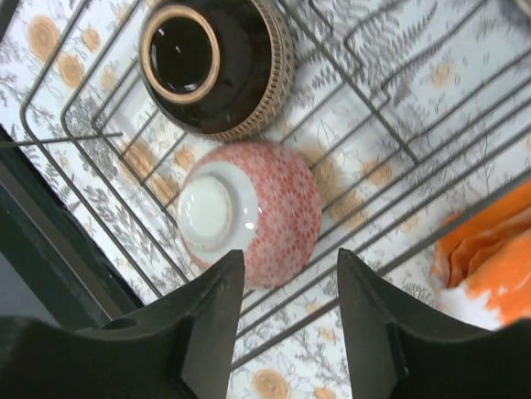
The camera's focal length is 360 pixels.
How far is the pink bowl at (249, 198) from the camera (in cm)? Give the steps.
Physical size: about 9.8 cm
Opposite edges: (185, 181), (317, 239)
Apparent size = sqrt((317 - 185)^2 + (239 - 181)^2) = 144 px
Depth = focal length * physical size / apparent size = 360 * 9.8 / 144 = 24.5 cm
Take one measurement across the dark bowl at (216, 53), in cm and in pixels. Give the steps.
Physical size: about 9.7 cm
Opposite edges: (140, 64), (293, 64)
Apparent size = 293 - 140 = 153 px
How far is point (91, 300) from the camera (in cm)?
41.0
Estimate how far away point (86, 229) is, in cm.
38.6
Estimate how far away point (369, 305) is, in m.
0.089
